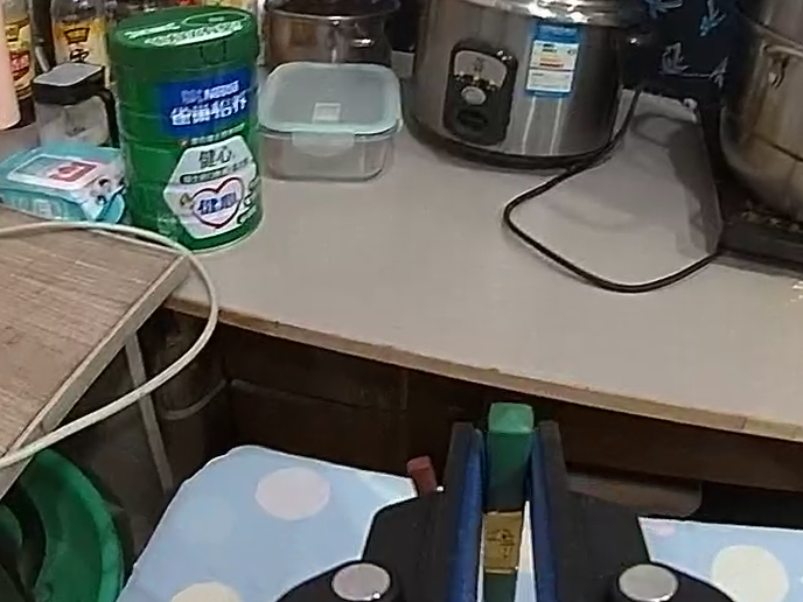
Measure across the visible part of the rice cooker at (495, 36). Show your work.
Actual size ≈ 22.9 cm
Edge pixels: (416, 24), (626, 56)
Size in the image = √((626 - 416)² + (56 - 24)²) = 212 px
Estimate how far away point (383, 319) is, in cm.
55.2
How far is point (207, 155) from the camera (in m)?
0.543
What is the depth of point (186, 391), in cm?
73.7
